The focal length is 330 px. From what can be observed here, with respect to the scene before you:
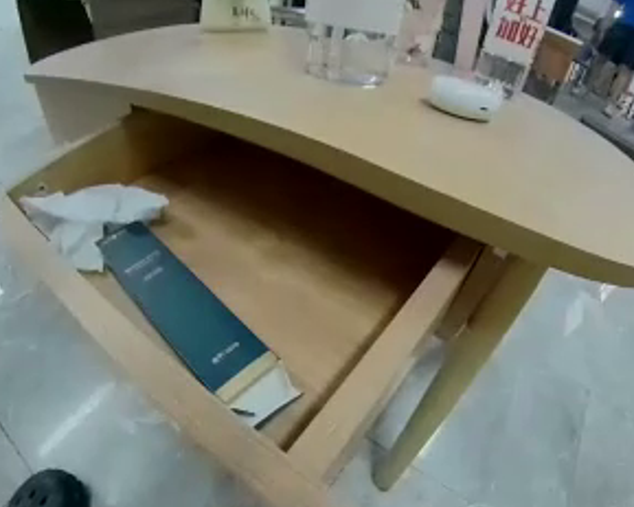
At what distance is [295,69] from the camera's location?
321mm

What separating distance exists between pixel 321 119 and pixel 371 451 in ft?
1.55

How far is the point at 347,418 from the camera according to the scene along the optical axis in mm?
116

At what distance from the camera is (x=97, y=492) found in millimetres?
361

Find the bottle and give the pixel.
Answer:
(516, 25)

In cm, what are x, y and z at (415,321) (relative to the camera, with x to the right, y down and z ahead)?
(4.7, 3.1, 15.1)

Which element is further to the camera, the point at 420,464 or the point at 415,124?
the point at 420,464

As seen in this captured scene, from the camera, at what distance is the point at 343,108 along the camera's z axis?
0.23 meters

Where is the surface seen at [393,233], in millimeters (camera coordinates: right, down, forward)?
(67, -19, 296)

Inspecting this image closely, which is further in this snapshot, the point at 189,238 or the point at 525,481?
the point at 525,481

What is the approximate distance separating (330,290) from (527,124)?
0.869 feet

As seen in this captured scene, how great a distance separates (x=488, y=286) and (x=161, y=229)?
0.889 ft

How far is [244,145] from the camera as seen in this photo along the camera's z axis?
1.346 feet

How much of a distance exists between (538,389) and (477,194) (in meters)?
0.64

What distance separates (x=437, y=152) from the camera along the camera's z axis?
189mm

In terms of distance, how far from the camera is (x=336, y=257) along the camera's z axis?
0.27 meters

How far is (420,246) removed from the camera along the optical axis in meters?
0.29
